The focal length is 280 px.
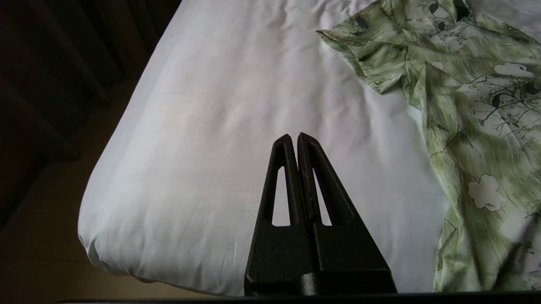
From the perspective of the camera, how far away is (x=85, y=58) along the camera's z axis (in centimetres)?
114.5

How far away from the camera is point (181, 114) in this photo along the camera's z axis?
13.38 inches

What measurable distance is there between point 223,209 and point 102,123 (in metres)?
1.168

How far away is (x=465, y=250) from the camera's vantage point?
0.264 meters

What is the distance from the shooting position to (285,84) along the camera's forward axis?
1.302 ft

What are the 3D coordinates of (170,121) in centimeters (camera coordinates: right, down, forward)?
(-11.9, -4.2, 33.1)

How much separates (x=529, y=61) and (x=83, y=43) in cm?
140.3

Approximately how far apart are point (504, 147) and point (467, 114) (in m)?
0.059

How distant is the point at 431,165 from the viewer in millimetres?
319

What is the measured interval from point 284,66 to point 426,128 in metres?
0.219

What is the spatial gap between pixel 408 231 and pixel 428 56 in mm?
314

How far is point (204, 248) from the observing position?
10.29 inches

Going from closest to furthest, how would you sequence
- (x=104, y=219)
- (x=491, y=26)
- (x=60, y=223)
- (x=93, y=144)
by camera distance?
(x=104, y=219)
(x=491, y=26)
(x=60, y=223)
(x=93, y=144)

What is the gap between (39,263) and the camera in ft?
2.763

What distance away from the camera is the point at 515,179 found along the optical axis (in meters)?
0.311

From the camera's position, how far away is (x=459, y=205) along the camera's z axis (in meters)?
0.278

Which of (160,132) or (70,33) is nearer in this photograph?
(160,132)

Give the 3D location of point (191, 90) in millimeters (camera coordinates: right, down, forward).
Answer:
(-104, -89, 367)

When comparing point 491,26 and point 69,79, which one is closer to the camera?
point 491,26

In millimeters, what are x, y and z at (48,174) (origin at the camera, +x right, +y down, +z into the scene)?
(-837, 67, 1035)

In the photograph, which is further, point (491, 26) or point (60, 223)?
point (60, 223)

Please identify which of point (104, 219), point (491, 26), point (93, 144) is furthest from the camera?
point (93, 144)

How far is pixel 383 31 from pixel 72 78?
111.9cm
